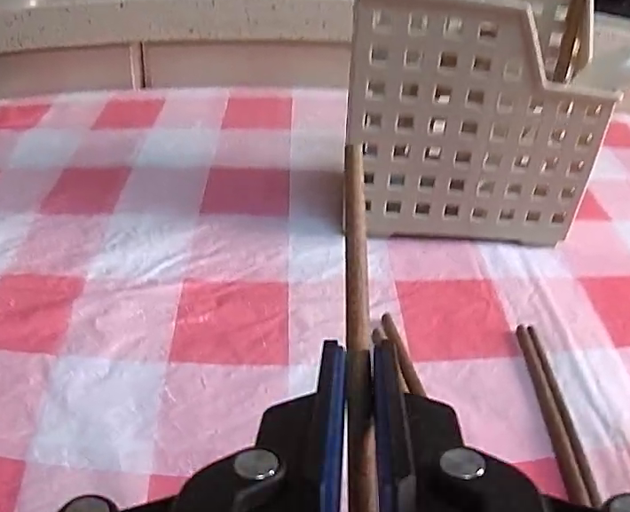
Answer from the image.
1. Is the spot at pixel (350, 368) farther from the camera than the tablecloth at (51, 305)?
no
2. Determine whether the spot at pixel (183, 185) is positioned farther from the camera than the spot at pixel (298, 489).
yes
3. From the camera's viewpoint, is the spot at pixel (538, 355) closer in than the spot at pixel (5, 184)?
yes
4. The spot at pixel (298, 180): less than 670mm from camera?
yes
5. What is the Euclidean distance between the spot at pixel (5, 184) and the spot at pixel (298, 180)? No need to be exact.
215mm
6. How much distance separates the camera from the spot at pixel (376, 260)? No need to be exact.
305mm
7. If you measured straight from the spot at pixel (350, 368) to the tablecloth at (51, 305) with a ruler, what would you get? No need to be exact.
206mm
